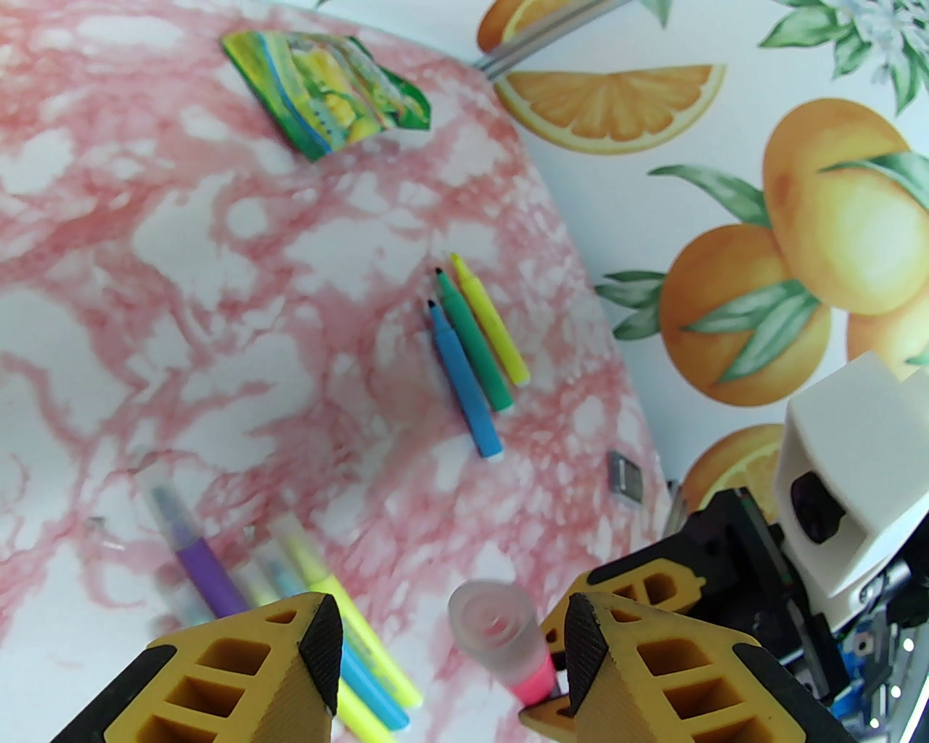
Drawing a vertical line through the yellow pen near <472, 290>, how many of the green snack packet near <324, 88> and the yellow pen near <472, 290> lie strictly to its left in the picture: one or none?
one
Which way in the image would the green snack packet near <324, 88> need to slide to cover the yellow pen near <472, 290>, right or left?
right
